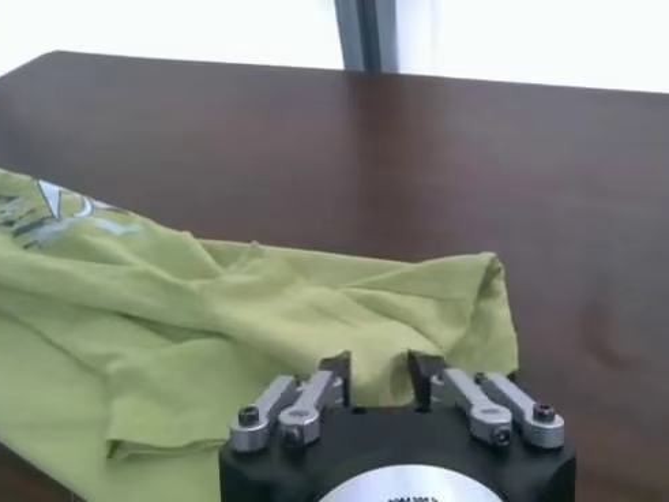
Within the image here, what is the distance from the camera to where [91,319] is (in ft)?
1.126

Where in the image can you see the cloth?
[195,314]

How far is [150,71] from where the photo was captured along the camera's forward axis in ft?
2.437

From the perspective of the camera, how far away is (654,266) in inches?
11.85

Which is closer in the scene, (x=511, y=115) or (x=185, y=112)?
(x=511, y=115)

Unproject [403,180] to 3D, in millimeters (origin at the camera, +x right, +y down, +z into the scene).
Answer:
(66, -66, 419)

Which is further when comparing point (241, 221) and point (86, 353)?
point (241, 221)

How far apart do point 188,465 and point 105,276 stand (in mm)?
163

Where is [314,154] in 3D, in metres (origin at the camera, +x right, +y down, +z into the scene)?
(-0.021, -0.101, 0.477)

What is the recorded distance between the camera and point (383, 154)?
456mm

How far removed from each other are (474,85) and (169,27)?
0.609 metres

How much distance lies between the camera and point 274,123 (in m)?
0.543

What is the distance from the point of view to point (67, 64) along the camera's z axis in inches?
32.99

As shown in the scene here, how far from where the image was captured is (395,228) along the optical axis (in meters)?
0.374

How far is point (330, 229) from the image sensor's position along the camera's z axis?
0.386 m

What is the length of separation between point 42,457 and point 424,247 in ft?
0.943

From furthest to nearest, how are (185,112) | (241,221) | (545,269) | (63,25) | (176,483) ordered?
(63,25), (185,112), (241,221), (545,269), (176,483)

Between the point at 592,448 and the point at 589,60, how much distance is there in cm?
59.3
